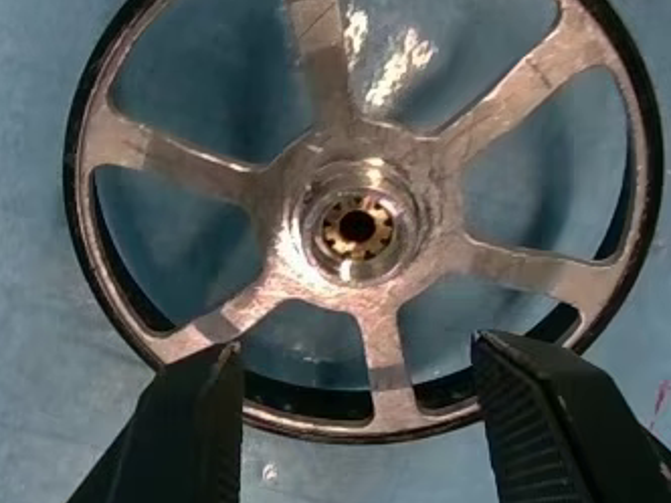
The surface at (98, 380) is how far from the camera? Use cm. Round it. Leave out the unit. 14
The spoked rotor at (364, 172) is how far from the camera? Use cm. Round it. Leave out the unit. 11
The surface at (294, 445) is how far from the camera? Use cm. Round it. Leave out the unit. 15
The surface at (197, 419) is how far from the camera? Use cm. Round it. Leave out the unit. 8
